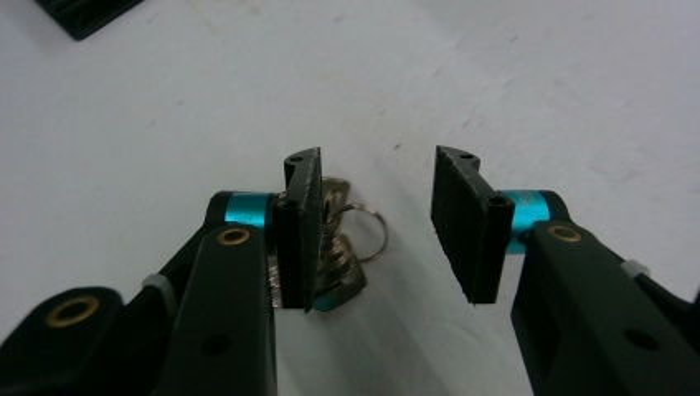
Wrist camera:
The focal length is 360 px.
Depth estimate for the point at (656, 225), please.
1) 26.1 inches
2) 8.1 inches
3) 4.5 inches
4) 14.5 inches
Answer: 3
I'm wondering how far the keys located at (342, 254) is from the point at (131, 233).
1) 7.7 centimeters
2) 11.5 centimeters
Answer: 1
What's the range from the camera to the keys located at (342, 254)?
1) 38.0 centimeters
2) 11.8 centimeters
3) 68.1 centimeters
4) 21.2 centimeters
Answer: 2
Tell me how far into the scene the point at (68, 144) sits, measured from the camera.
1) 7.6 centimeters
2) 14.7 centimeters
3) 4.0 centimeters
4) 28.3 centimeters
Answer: 2
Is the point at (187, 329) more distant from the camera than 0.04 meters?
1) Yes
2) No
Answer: 1
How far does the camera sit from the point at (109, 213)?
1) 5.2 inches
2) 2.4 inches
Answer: 1
